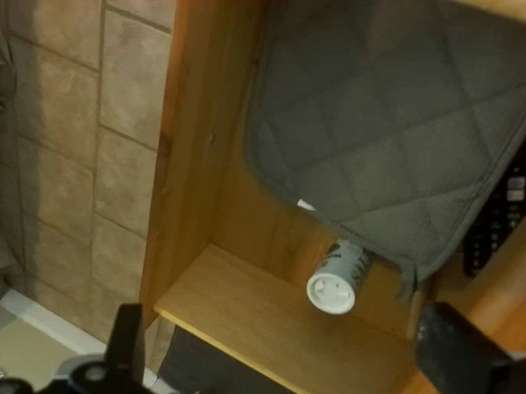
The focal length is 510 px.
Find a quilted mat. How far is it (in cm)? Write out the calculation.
Location: (395, 133)
Endpoints: (265, 27), (503, 174)
Span in the image = sqrt((503 - 265)^2 + (174 - 27)^2) = 280 px
Real span: about 21.0 cm
Distance = focal length * real span / span in the image = 510 * 21.0 / 280 = 38.2 cm
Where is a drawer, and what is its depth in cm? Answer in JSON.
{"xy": [283, 335], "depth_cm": 51.6}
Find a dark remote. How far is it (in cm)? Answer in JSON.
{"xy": [499, 216], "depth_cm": 38.6}
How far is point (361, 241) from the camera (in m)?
0.455
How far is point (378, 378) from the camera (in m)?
0.496
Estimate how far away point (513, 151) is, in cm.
35.1
